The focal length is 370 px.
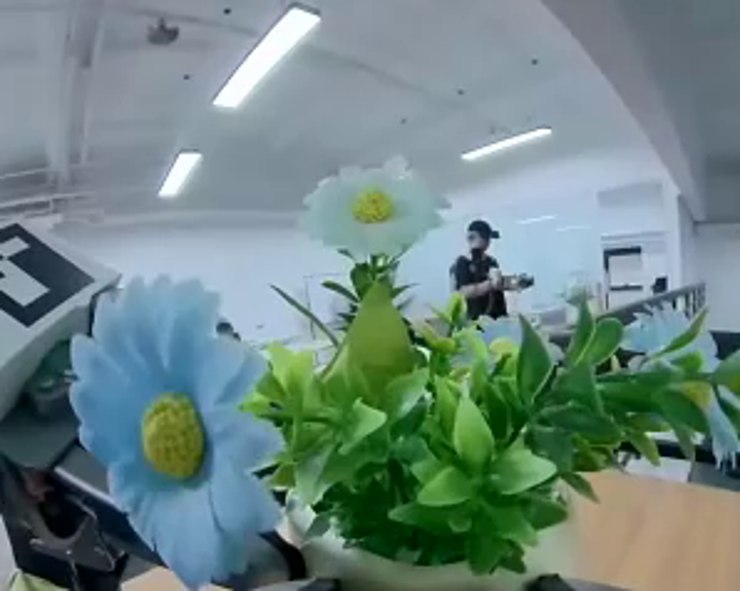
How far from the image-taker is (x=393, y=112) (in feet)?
16.898

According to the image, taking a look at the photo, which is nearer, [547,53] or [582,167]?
[547,53]

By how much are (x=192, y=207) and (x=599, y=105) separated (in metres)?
5.706

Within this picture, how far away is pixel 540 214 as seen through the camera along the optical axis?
16.960 feet

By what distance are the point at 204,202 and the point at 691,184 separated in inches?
248.12

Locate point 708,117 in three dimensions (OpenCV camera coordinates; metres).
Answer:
(4.188, -2.656, 3.732)

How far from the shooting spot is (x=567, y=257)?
484.8 centimetres

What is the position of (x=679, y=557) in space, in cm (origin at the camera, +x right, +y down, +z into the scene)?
(40.7, 33.1, 31.0)

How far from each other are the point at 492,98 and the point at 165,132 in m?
4.076

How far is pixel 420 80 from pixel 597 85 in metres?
2.086

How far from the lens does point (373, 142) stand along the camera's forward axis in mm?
5993

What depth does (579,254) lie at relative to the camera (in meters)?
4.718

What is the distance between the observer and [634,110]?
190.8 centimetres

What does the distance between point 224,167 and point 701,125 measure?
22.280ft

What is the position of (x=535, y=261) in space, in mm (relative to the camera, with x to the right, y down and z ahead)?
(2349, -564, 5199)

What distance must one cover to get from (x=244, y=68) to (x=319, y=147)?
11.801 feet

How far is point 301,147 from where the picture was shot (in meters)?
5.926

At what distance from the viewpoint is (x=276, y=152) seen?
19.565 feet

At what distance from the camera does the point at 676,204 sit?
376.8cm

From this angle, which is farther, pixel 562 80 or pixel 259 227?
pixel 259 227

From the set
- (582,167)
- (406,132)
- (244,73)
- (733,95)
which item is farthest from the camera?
(406,132)

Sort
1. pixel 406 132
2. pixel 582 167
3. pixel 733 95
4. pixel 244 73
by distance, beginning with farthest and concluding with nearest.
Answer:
pixel 406 132 > pixel 582 167 > pixel 733 95 > pixel 244 73

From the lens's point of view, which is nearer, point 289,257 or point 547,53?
point 547,53
